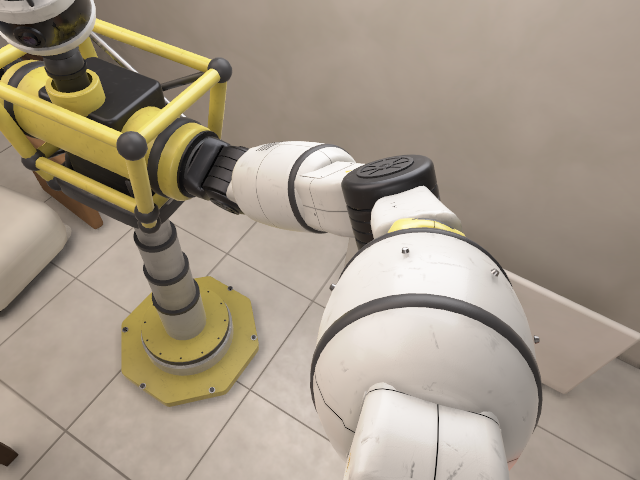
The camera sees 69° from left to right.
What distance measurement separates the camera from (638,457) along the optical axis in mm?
1864

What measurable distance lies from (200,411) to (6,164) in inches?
72.61

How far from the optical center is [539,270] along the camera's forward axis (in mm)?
2017

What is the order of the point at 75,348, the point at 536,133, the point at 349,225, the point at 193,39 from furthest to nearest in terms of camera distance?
the point at 193,39 → the point at 75,348 → the point at 536,133 → the point at 349,225

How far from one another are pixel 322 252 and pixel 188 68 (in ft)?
3.71

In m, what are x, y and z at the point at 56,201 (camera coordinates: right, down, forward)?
(-1.393, -0.204, 2.471)

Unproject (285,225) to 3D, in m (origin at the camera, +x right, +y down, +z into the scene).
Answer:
(-0.059, -0.025, 0.802)

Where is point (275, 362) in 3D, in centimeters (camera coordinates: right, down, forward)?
(-19.1, 52.6, 200.8)

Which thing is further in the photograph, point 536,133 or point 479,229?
point 479,229

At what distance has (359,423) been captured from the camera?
9.53 inches

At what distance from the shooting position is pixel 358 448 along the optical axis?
22.0cm

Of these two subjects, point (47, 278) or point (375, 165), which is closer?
point (375, 165)

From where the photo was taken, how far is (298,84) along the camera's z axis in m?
2.02

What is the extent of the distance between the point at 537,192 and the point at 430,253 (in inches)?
64.74

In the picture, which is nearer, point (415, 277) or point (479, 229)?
point (415, 277)

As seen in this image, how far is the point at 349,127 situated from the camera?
6.657 ft

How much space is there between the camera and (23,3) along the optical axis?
2.442 ft

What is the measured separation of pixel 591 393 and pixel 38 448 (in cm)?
224.0

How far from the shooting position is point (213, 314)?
195.0 cm

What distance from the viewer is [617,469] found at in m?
1.83

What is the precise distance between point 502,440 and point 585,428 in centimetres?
207.4

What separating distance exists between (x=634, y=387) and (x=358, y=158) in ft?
5.17

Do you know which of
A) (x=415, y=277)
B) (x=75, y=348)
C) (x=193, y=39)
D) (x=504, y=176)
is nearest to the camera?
(x=415, y=277)
